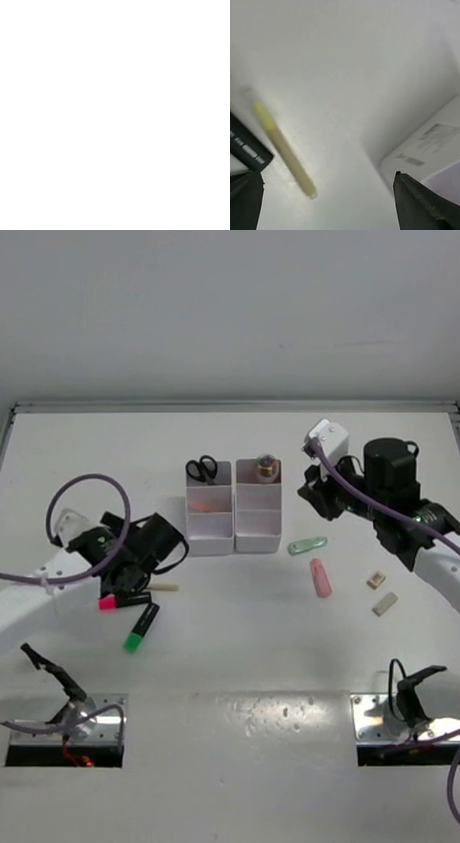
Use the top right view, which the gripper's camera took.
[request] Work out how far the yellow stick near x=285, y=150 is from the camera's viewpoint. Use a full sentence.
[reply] The yellow stick near x=285, y=150 has a depth from the camera of 27.5 centimeters.
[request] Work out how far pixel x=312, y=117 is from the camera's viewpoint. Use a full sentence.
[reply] Pixel x=312, y=117 has a depth from the camera of 28.6 centimeters.
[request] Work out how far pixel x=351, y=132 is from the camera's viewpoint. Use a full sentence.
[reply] Pixel x=351, y=132 has a depth from the camera of 30.7 centimeters.
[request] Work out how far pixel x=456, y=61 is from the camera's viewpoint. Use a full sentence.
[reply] Pixel x=456, y=61 has a depth from the camera of 35.9 centimeters.
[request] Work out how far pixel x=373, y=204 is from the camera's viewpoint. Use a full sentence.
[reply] Pixel x=373, y=204 has a depth from the camera of 32.7 centimeters.
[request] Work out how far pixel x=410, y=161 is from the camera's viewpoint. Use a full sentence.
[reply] Pixel x=410, y=161 has a depth from the camera of 29.2 centimeters.
